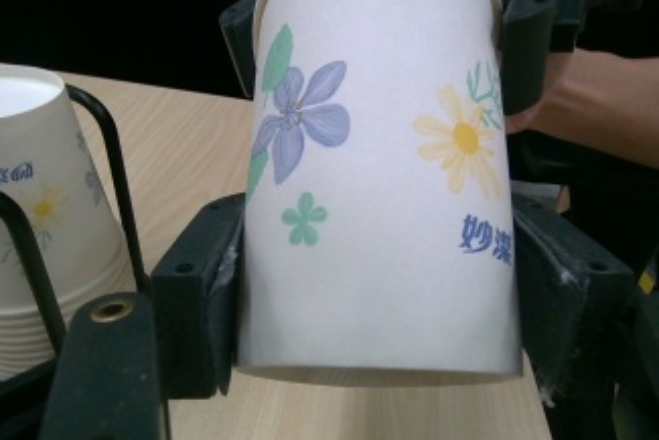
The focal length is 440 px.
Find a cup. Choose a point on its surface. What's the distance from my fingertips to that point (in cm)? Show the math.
Where the fingertips would meet: at (366, 226), depth ≈ 11.4 cm
Cup: at (376, 167), depth ≈ 6.6 cm
Forward = object depth - fingertip depth = 6.6 - 11.4 = -4.8 cm
Right of the fingertips ≈ -0.2 cm
Down from the fingertips ≈ -1.2 cm
Straight-line distance = √(forward² + right² + down²) = √((-4.8)² + (-0.2)² + (-1.2)²) = 5.0 cm
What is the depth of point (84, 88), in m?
0.51
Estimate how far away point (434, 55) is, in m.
0.07
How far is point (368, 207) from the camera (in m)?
0.07
